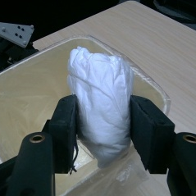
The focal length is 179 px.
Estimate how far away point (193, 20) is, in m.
1.589
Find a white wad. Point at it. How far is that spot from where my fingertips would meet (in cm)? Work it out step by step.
Where the fingertips would meet: pixel (101, 107), depth ≈ 11.2 cm
White wad: pixel (100, 98), depth ≈ 9.4 cm
Forward = object depth - fingertip depth = 9.4 - 11.2 = -1.8 cm
Right of the fingertips ≈ -0.2 cm
Down from the fingertips ≈ -0.6 cm
Total distance = sqrt(forward^2 + right^2 + down^2) = sqrt((-1.8)^2 + (-0.2)^2 + (-0.6)^2) = 1.9 cm
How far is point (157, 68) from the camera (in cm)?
38.9
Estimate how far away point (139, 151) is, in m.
0.085
